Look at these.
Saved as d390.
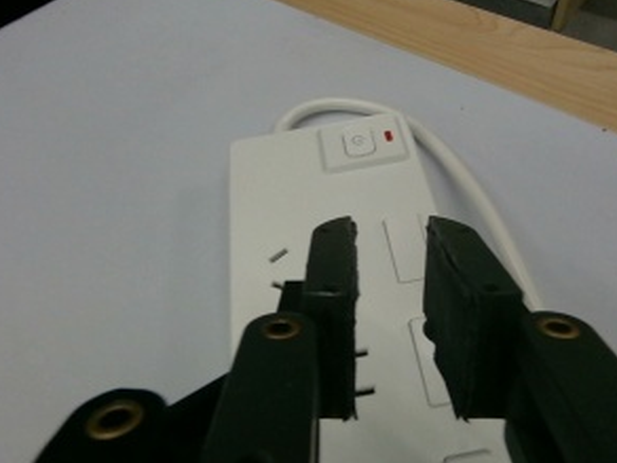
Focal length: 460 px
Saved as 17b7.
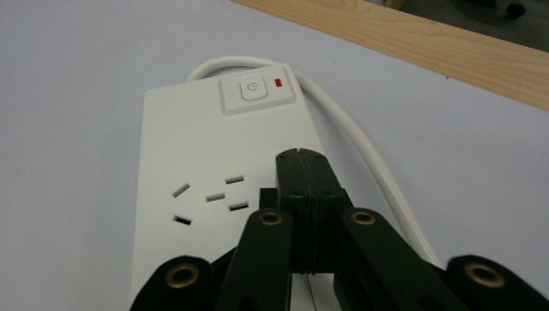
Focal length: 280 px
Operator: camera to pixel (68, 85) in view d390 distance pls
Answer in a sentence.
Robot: I'd say 31.8 centimetres.
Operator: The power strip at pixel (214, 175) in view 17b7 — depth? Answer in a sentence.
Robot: Its depth is about 12.5 centimetres.
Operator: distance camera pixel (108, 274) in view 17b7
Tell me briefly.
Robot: 12.9 centimetres, roughly.
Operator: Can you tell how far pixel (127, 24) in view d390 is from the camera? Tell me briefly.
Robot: 35.3 centimetres.
